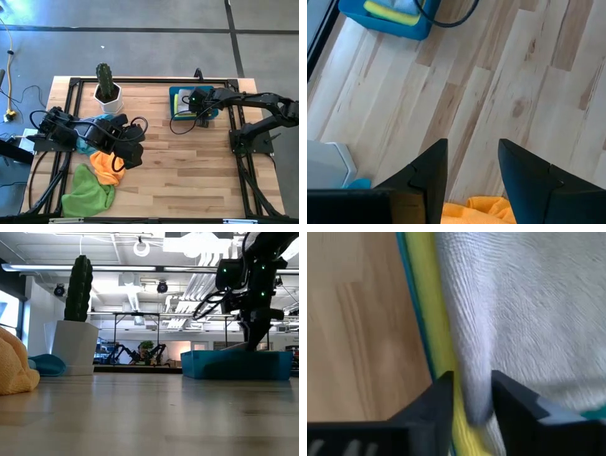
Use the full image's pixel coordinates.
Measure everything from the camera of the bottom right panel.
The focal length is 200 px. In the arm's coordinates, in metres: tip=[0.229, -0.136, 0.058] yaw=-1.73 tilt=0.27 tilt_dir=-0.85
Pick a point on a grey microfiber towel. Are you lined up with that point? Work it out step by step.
Grey microfiber towel: pixel (545, 312)
Spot straight below the gripper: (472, 378)
Error right in the picture ≈ 0.080 m
Error up in the picture ≈ 0.036 m
Picture right, in the arm's axes = (cos(yaw), sin(yaw)) = (cos(-1.73), sin(-1.73)) = (-0.159, -0.987)
Picture up, in the arm's axes = (-sin(yaw), cos(yaw)) = (0.987, -0.159)
Move = error right * picture right + error up * picture up = 0.080 * (-0.159, -0.987) + 0.036 * (0.987, -0.159) = (0.023, -0.085) m
New position = tip + move = (0.229, -0.136) + (0.023, -0.085) = (0.252, -0.221) m
Length of the move = sqrt(0.023^2 + (-0.085)^2) = 0.088 m
Lined up (within 0.02 m)? 0.088 >= 0.02, so no
